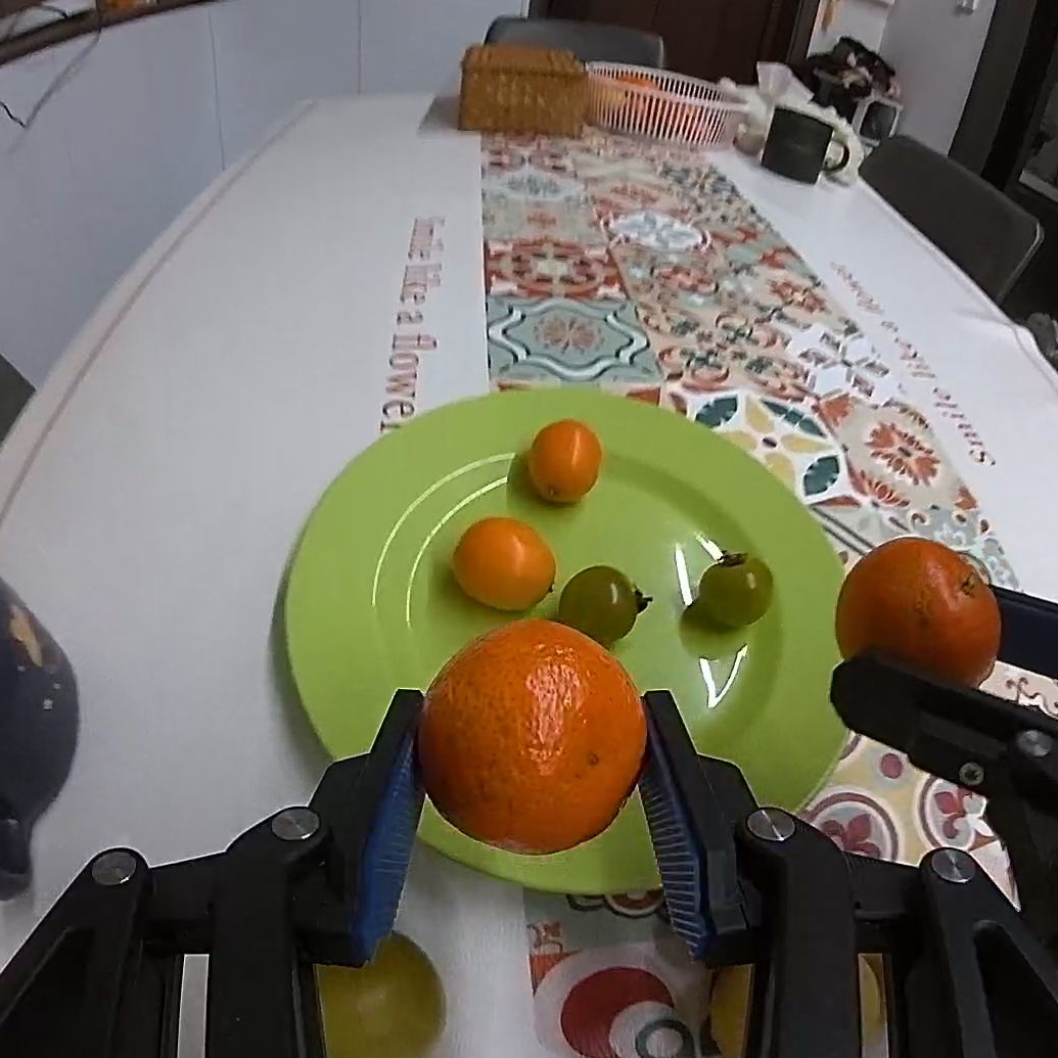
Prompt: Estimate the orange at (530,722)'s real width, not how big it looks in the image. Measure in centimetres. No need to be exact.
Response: Approximately 4 cm

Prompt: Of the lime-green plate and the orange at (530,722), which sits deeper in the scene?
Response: The lime-green plate

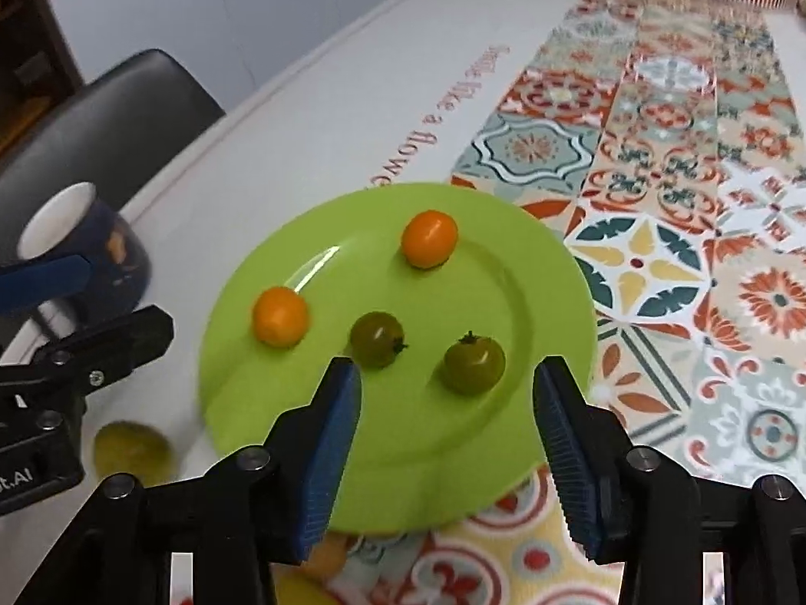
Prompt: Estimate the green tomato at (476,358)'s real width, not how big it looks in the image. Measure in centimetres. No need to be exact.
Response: Approximately 3 cm

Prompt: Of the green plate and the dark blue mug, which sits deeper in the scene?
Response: The dark blue mug

